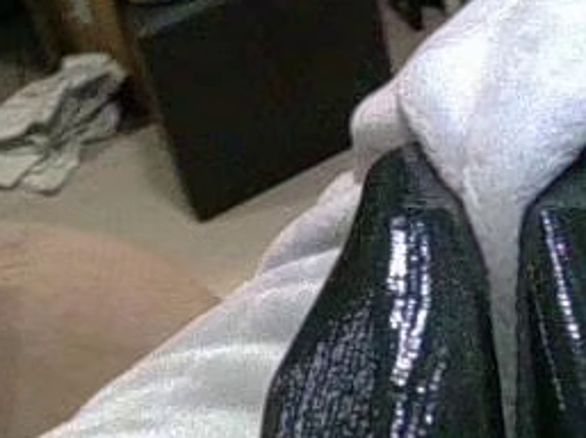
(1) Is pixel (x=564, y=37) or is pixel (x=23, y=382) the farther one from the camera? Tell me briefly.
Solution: Farther: pixel (x=23, y=382)
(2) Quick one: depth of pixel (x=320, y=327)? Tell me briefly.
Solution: 7.1 cm, roughly.
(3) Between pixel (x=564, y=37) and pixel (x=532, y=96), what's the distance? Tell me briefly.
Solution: Just about 1.2 cm.
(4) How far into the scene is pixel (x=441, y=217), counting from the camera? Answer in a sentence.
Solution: That's 7.5 cm.
